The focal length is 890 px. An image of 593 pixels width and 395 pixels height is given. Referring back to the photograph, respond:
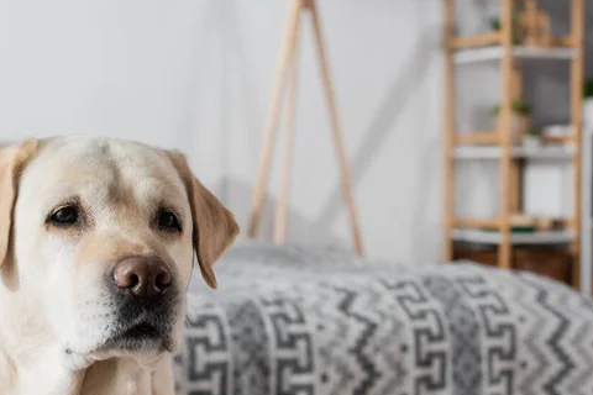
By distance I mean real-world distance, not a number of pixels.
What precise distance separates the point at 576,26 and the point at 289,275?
271 centimetres

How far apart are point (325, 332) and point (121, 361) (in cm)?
79

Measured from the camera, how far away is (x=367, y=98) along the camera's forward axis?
14.4ft

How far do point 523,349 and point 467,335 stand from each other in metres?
0.15

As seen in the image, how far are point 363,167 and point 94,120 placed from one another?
1359 millimetres

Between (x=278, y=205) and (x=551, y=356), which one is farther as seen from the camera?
(x=278, y=205)

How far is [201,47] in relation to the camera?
398 centimetres

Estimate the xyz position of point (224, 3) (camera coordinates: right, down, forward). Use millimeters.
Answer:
(-324, -872, 4019)

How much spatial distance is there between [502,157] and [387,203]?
0.61m

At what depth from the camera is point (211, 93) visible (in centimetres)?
401

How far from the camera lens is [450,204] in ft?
14.9

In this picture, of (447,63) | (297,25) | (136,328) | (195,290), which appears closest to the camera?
(136,328)

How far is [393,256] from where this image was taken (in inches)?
178

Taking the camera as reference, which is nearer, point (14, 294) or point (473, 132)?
point (14, 294)

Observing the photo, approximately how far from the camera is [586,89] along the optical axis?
467 centimetres

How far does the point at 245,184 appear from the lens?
4075mm

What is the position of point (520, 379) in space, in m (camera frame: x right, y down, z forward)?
(0.52, 0.42, 2.08)

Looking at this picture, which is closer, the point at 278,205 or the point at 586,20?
the point at 278,205

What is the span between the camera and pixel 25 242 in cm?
112

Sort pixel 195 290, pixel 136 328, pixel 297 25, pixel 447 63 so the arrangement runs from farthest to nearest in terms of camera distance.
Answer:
pixel 447 63
pixel 297 25
pixel 195 290
pixel 136 328

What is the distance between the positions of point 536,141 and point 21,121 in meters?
2.37

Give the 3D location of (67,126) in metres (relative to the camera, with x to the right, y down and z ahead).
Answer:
(-0.95, -0.30, 3.69)

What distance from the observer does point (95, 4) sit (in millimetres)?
3739
